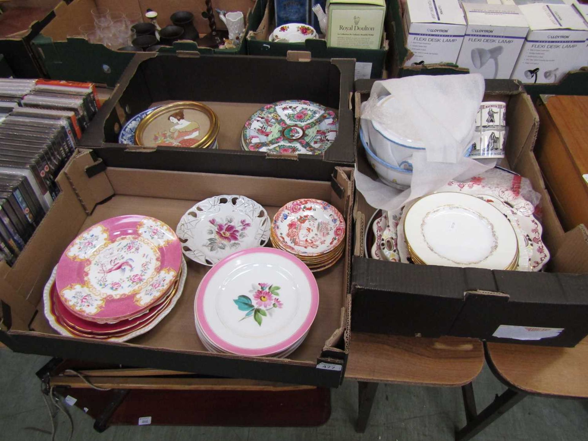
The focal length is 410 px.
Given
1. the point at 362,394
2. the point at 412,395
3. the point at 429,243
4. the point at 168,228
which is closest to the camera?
the point at 429,243

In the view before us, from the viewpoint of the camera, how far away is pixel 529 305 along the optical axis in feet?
2.30

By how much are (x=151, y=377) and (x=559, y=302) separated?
1090 millimetres

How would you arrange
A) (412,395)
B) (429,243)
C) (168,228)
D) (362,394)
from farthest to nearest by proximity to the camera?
(412,395), (362,394), (168,228), (429,243)

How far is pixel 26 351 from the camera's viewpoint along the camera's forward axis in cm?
83

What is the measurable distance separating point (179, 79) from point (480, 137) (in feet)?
3.12

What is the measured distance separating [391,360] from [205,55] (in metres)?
1.03

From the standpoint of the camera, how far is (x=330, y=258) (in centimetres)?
98

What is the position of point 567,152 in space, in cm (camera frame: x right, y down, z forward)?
(66, -16, 98)

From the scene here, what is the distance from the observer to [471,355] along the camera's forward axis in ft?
2.84

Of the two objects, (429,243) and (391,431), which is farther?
(391,431)

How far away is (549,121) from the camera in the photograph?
1.05 metres

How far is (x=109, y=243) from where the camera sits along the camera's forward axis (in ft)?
3.33

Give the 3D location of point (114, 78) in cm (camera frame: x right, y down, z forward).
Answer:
(-62, -49, 140)

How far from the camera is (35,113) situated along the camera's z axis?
1.07 m

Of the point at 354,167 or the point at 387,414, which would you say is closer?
the point at 354,167

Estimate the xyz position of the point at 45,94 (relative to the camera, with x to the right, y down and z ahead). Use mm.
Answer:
(-692, -350, 1126)

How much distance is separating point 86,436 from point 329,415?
0.87 meters

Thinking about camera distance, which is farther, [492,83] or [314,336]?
[492,83]

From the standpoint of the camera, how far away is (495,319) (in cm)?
76

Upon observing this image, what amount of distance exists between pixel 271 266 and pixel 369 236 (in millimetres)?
239

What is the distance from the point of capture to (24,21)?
1577 millimetres

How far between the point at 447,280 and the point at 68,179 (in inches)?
35.8
